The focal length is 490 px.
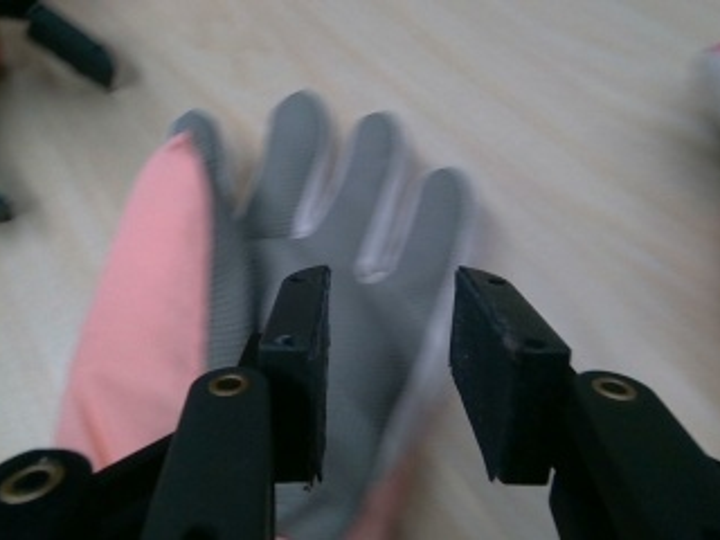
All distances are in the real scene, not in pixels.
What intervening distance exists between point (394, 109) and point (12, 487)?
19.4cm

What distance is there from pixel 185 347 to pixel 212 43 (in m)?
0.185

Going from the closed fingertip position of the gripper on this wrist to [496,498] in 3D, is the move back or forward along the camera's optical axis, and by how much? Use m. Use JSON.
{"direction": "forward", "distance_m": 0.029}

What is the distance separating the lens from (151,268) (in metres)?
0.134

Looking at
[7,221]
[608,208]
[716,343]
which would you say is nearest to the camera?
[716,343]

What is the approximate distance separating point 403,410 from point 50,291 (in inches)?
5.84

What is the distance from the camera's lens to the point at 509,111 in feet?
0.681

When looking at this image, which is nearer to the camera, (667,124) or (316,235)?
(316,235)

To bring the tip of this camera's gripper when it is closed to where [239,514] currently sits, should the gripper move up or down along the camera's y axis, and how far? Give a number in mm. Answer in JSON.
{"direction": "down", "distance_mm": 18}

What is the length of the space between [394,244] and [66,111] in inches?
7.43

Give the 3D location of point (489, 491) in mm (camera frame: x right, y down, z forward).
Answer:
(37, 64, 143)

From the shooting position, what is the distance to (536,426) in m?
0.072

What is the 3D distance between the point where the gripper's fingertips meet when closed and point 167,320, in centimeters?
5.9

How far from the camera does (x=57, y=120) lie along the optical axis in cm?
23.3

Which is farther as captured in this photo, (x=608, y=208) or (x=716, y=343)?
(x=608, y=208)

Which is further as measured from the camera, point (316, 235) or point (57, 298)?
point (57, 298)

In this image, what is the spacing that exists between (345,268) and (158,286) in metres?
0.054

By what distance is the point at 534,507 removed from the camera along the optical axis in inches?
5.50

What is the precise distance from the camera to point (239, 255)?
139mm

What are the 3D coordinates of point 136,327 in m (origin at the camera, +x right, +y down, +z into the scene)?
(-0.061, 0.016, 0.131)

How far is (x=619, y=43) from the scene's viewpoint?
0.719ft

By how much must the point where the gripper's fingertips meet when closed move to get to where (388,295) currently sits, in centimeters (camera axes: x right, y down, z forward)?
(0.3, 0.1, 3.3)

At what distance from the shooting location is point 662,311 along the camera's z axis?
0.163m

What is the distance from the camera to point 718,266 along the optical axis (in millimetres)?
168

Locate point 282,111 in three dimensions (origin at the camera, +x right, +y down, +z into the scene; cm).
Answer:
(-2.8, -5.8, 17.7)

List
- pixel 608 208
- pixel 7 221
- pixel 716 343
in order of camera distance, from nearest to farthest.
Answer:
pixel 716 343 → pixel 608 208 → pixel 7 221

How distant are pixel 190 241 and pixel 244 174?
7.8 centimetres
